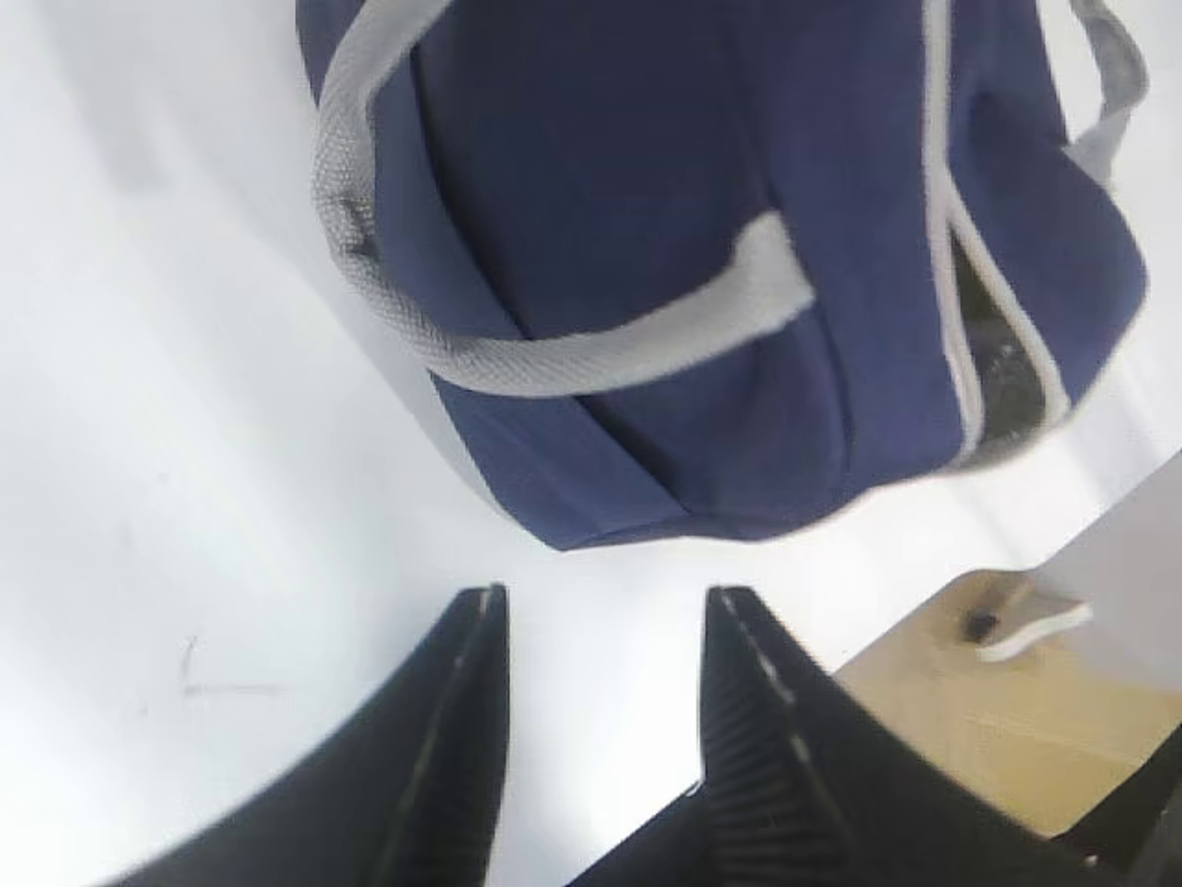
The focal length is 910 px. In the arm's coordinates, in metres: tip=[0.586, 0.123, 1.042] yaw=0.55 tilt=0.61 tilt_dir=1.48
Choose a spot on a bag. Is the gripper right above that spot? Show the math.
Bag: pixel (732, 267)
Going straight down, the gripper lands at: (347, 570)
Error right in the image ≈ 0.044 m
Error up in the image ≈ 0.072 m
Image right, in the arm's axes = (cos(yaw), sin(yaw)) = (cos(0.55), sin(0.55)) = (0.853, 0.523)
Image up, in the arm's axes = (-sin(yaw), cos(yaw)) = (-0.523, 0.853)
Move = error right * image right + error up * image up = 0.044 * (0.853, 0.523) + 0.072 * (-0.523, 0.853) = (0.000, 0.084) m
New position = tip + move = (0.586, 0.123) + (0.000, 0.084) = (0.586, 0.207) m
Distance to move = sqrt(0.000^2 + 0.084^2) = 0.084 m
Lined up (within 0.02 m)? 0.084 >= 0.02, so no
